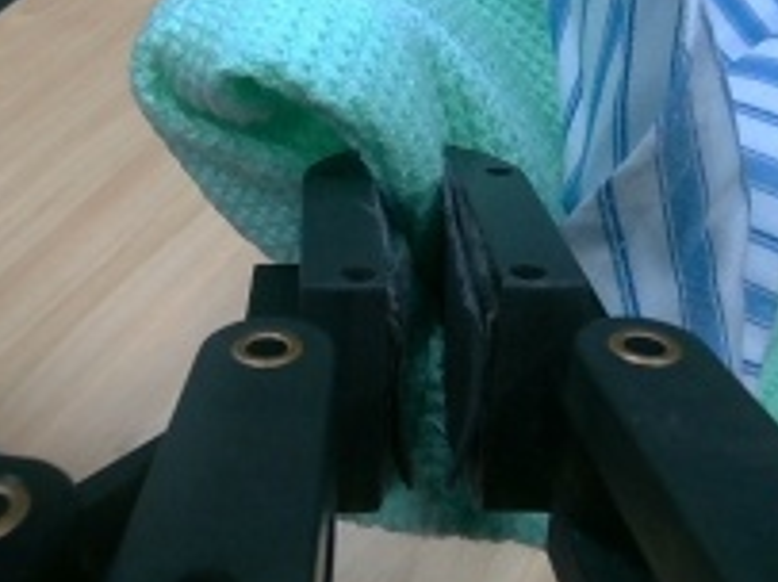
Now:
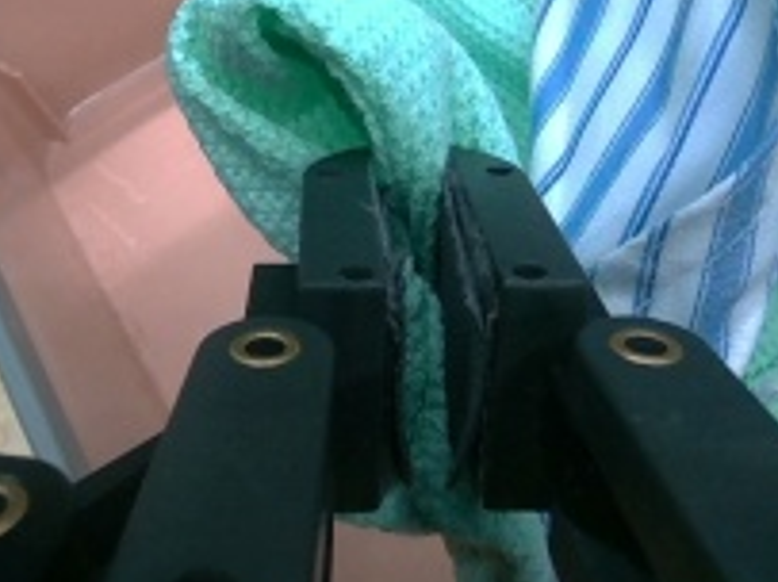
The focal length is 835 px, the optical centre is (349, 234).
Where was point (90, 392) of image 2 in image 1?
out of view
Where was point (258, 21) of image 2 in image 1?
moved
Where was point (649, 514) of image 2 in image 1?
on the gripper
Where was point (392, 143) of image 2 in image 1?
moved
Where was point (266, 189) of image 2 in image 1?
moved
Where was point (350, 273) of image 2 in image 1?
on the gripper
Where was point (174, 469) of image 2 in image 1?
on the gripper
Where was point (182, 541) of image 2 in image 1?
on the gripper
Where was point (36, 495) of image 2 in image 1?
on the gripper
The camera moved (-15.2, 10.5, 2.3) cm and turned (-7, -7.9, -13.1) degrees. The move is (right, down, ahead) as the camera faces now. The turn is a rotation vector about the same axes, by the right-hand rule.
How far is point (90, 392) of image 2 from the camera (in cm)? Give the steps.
Match in image 1: out of view, so can't triangulate
Depth by eye ≈ 17.3 cm
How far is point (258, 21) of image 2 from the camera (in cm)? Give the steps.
Match in image 1: it moved, so can't triangulate
Depth by eye ≈ 10.3 cm
